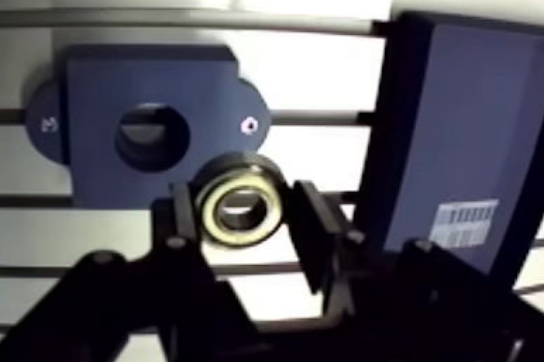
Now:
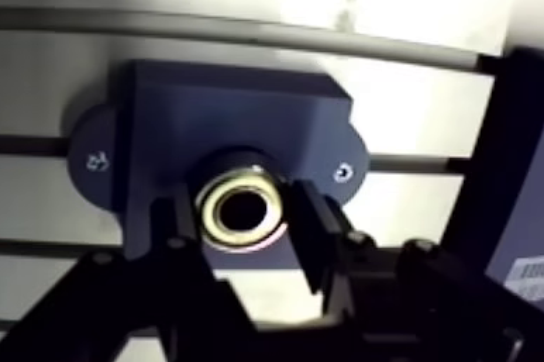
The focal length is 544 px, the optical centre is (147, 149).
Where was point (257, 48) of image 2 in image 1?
[166, 29]
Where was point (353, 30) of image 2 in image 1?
[243, 8]
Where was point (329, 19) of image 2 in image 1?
[223, 1]
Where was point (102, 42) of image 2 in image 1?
[48, 33]
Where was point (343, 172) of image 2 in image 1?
[250, 125]
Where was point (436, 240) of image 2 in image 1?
[354, 186]
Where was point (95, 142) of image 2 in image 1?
[45, 110]
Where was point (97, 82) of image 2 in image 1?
[46, 63]
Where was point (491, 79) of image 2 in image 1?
[382, 41]
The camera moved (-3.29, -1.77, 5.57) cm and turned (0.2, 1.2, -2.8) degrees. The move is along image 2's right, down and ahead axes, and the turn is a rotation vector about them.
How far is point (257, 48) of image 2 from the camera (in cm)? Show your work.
Same point in image 1: (166, 29)
Lens distortion: small
Corrected for the turn = (166, 29) rotated by (-0.2, -1.2, 2.8) degrees = (160, 32)
Disparity in x = 160 - 257 = -97 px
Pixels from centre = 160 - 147 = 13 px
Depth = (focal length * move right - pixels from centre * move ahead) / disparity = (544 * (-3.29) - 13 * 5.57) / (-97) = (-1789.76 - 72.41) / (-97) = -1862.17 / (-97) = 19.2 cm
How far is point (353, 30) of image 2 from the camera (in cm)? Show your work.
Same point in image 1: (243, 8)
Lens distortion: too large to triangulate
Estimated depth ≈ 18.8 cm
